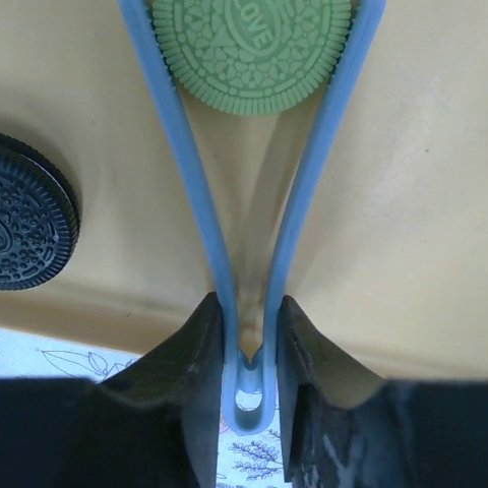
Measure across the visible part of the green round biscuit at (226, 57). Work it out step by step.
Actual span: about 4.0 cm
Endpoints: (165, 57), (338, 57)
Span in pixels = 338 - 165 = 173 px
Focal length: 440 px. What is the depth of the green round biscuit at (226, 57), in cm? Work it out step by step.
Distance = focal length * actual span / span in pixels = 440 * 4.0 / 173 = 10.2 cm
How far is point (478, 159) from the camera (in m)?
0.12
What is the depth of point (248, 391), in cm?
15.8
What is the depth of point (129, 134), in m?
0.12
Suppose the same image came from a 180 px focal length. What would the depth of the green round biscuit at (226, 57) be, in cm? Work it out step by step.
Distance = focal length * actual span / span in pixels = 180 * 4.0 / 173 = 4.2 cm
